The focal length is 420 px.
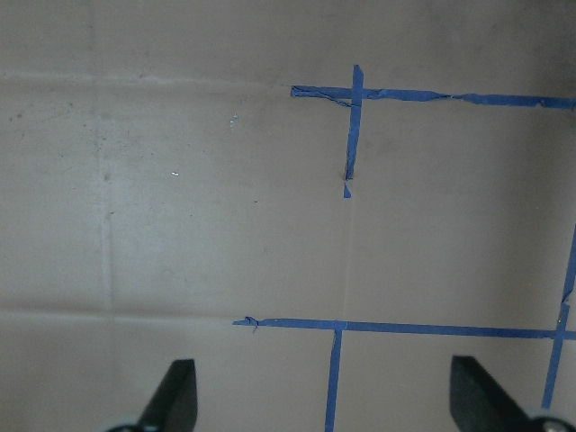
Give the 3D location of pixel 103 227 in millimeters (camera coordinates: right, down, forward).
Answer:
(-193, 12, 431)

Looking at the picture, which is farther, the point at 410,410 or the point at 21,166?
the point at 410,410

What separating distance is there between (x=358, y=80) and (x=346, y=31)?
0.152 ft

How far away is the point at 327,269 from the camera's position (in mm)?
440

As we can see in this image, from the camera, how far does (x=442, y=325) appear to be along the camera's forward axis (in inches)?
17.74

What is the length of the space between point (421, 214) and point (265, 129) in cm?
18.1

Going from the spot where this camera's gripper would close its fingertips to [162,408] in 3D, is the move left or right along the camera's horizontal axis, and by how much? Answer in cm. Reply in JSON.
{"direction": "left", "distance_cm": 4.6}

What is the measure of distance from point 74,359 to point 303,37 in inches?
16.45

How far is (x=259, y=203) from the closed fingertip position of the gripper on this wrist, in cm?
27.9

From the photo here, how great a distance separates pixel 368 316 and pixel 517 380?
0.185m

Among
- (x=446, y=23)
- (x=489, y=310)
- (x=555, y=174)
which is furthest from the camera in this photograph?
(x=489, y=310)

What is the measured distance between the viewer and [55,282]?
444 mm

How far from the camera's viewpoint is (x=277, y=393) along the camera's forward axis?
1.535 ft

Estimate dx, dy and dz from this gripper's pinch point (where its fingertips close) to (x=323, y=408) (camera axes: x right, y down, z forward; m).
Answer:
(0.026, 0.159, 0.311)

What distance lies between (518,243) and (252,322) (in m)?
0.291

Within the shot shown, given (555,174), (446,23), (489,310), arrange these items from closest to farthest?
(446,23), (555,174), (489,310)

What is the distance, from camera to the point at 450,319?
1.476ft

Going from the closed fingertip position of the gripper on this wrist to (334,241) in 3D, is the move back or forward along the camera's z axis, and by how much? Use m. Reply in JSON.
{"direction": "forward", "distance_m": 0.274}

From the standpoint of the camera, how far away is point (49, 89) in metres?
0.405

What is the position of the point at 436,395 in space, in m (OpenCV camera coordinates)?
(0.164, 0.201, 0.467)

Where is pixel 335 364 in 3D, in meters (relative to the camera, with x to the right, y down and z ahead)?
(0.050, 0.164, 0.461)

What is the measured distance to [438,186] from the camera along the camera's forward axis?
422 mm

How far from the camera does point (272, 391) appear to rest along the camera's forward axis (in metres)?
0.467

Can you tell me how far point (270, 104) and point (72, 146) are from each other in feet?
0.659

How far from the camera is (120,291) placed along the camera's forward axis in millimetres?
445

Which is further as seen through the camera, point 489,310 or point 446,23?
point 489,310

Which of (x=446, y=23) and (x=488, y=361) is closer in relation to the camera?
(x=446, y=23)
